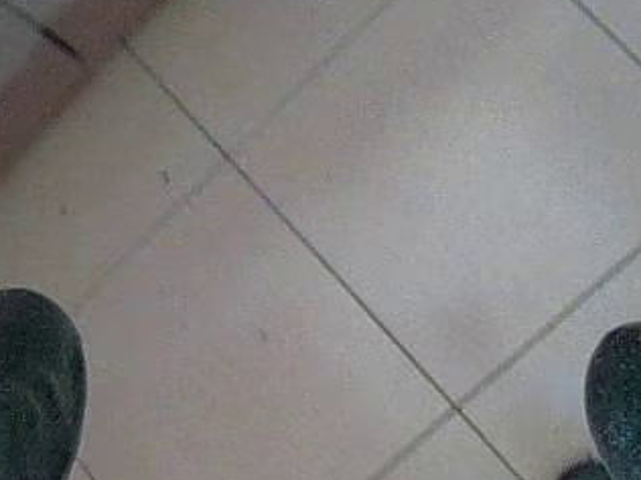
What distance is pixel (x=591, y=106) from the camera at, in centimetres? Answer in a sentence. The range from the camera to pixel (x=591, y=106) is 66.2 centimetres.
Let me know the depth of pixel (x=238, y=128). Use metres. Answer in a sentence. Pixel (x=238, y=128) sits 0.713 metres from the camera.
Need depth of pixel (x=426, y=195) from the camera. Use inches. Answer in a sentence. Pixel (x=426, y=195) sits 26.8 inches from the camera.
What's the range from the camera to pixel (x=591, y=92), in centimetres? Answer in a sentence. From where the picture was taken, pixel (x=591, y=92) is about 66.3 centimetres away.
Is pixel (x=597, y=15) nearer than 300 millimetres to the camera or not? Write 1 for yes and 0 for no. 0
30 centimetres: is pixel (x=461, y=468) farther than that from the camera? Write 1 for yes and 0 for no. 1
